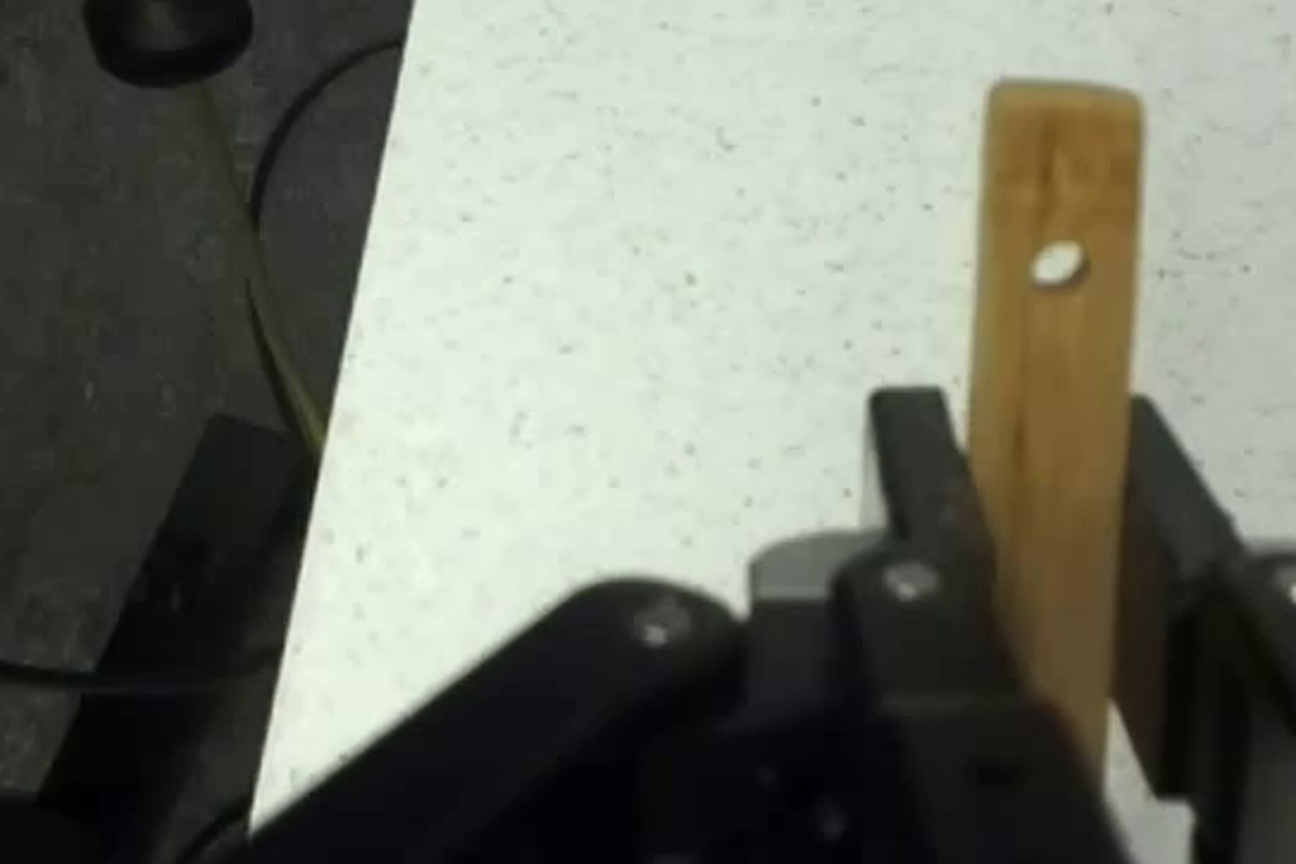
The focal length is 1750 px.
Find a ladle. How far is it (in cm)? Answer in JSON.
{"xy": [1058, 186], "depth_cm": 14.7}
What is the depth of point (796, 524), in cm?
34.8
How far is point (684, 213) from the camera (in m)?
0.372
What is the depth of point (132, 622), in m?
1.106
